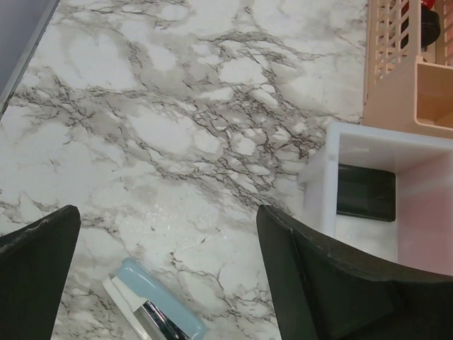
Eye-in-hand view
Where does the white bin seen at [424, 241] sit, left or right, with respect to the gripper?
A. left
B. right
B
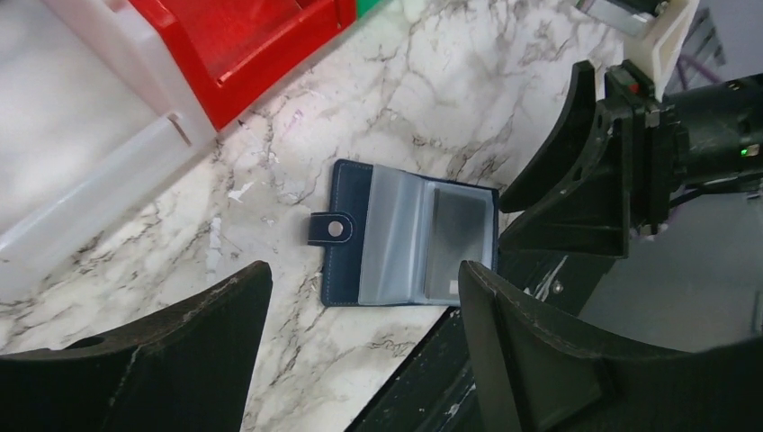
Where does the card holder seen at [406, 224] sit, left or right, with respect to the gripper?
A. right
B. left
A
